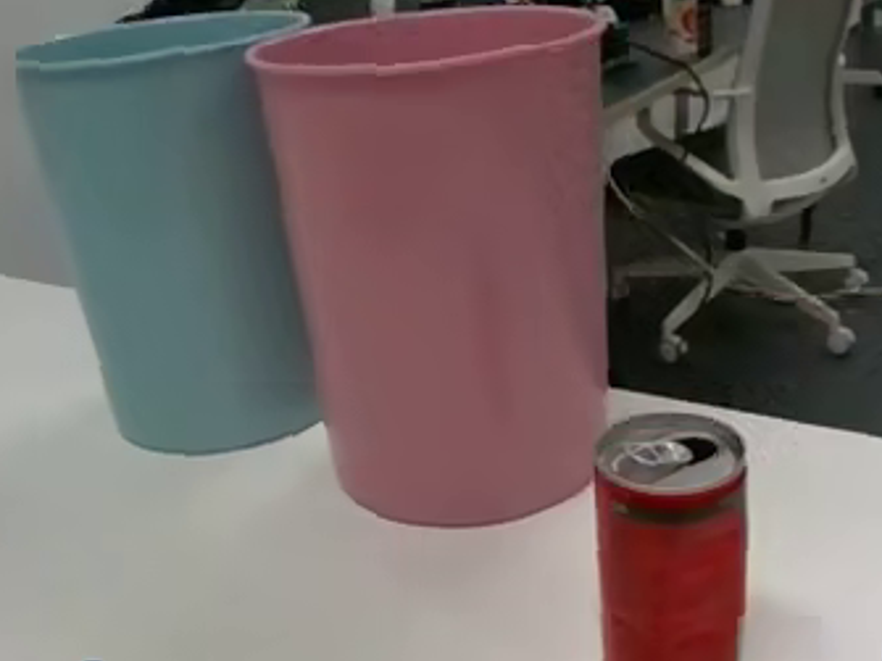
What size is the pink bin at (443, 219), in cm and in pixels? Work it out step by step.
Real span ≈ 26.5 cm
Edges: (423, 15), (433, 523)
Apparent span = sqrt((433 - 423)^2 + (523 - 15)^2) = 508 px
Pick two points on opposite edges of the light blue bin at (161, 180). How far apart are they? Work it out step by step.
Real span ≈ 26.1 cm
Edges: (160, 22), (180, 451)
Apparent span = sqrt((180 - 160)^2 + (451 - 22)^2) = 429 px
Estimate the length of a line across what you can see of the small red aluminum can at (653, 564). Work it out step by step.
Real span ≈ 5.0 cm
Edges: (598, 564), (743, 564)
Apparent span = 743 - 598 = 145 px
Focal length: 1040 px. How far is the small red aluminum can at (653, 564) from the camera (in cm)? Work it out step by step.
Depth = focal length * real span / apparent span = 1040 * 5.0 / 145 = 35.9 cm
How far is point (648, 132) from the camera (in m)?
2.502
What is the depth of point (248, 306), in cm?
55.9
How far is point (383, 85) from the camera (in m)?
0.404
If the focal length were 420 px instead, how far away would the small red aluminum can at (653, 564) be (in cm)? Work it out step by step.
Depth = focal length * real span / apparent span = 420 * 5.0 / 145 = 14.5 cm
